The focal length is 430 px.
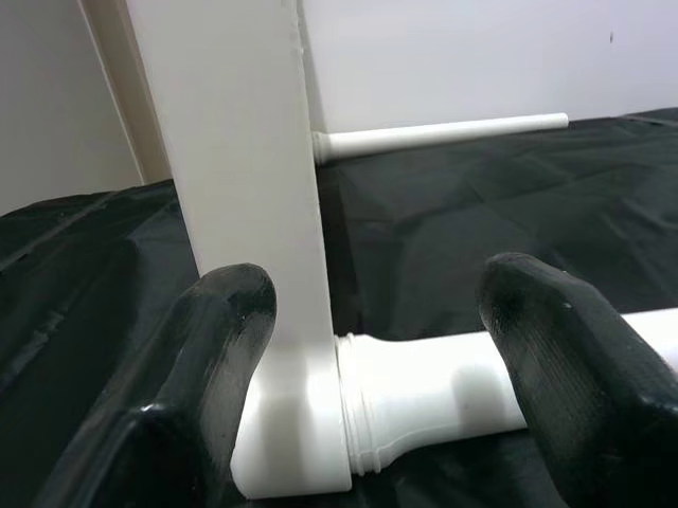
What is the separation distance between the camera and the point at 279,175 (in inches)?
4.85

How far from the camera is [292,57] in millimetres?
112

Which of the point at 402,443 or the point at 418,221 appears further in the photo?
the point at 418,221

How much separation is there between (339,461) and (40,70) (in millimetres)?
956

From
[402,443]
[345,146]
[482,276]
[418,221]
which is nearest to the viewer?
[482,276]

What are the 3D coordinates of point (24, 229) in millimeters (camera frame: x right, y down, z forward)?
(-421, -28, 556)

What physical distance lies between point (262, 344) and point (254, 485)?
0.080 metres

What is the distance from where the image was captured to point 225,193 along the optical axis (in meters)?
0.123

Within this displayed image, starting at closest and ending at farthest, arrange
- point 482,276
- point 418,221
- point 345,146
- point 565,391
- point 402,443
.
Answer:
point 565,391, point 482,276, point 402,443, point 418,221, point 345,146

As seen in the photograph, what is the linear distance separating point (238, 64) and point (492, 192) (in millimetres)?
372

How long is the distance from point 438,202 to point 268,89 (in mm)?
328

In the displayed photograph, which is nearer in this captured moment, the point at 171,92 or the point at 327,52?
the point at 171,92

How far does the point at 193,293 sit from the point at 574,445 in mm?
67

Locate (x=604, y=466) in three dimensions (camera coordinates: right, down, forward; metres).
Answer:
(0.037, 0.031, 0.061)

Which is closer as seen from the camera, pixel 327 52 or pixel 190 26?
pixel 190 26

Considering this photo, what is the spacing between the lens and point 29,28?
2.571 feet

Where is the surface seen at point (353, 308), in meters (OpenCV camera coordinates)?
(0.005, 0.034, 0.256)

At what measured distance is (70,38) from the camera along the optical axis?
82.2 centimetres

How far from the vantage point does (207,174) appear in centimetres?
12.1

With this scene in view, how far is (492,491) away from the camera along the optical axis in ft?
0.479

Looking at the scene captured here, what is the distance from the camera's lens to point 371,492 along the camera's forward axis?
0.150 metres

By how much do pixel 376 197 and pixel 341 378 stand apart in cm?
32.7

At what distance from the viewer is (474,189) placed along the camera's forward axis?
1.467ft
